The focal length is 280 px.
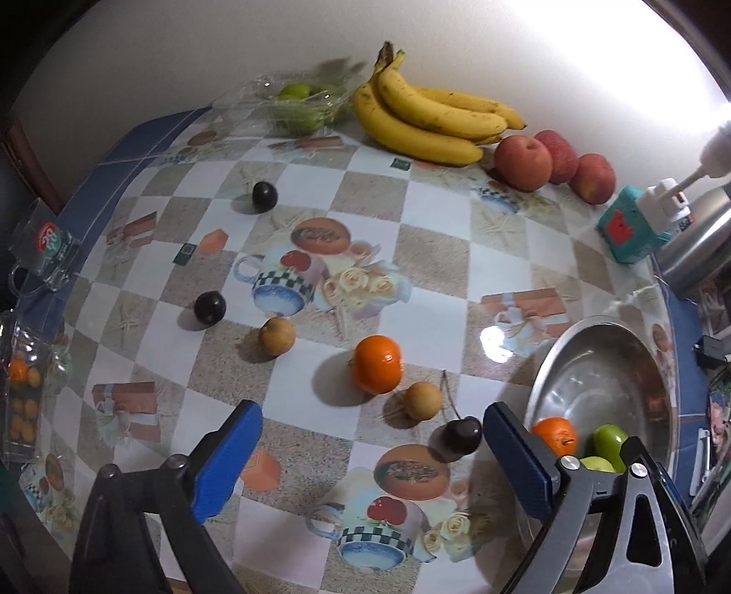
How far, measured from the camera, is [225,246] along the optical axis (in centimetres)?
22.6

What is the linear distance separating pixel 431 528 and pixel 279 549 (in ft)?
0.352

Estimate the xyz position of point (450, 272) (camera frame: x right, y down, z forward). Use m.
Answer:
(0.068, -0.042, 0.228)

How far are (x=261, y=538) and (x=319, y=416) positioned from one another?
0.338 feet

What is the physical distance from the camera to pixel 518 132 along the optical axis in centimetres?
30.3

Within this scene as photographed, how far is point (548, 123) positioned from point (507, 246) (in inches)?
10.46

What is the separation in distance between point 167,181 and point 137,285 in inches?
6.06

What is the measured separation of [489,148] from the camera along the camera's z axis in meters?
0.315

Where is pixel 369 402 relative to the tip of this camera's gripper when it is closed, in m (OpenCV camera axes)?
(0.000, 0.020, 0.056)

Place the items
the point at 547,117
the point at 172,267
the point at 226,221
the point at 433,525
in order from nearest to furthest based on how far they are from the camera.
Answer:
the point at 433,525, the point at 172,267, the point at 226,221, the point at 547,117

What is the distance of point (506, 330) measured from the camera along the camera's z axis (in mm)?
212

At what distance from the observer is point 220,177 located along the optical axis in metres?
0.258

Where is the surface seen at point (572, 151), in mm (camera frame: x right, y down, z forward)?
(279, -235, 258)

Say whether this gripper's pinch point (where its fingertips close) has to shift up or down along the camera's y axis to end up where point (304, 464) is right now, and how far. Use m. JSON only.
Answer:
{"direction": "down", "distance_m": 0.061}

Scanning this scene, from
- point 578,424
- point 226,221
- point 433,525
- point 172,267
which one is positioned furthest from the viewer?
point 226,221

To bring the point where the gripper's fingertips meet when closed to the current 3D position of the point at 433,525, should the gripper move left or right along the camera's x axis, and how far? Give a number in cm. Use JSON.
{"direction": "right", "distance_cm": 4.4}

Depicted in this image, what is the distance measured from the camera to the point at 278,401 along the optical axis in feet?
0.597

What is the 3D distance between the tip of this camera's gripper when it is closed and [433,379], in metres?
0.079

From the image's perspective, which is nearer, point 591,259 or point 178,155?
point 591,259

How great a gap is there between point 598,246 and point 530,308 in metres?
0.179

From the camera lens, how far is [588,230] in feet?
0.893

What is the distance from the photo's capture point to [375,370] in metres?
0.164

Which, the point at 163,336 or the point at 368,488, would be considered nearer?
the point at 368,488

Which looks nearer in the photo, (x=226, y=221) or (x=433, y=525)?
(x=433, y=525)

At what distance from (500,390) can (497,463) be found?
0.183 feet

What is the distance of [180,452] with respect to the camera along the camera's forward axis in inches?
6.25

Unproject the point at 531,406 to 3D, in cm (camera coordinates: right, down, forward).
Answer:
(10.6, 5.6, 15.8)
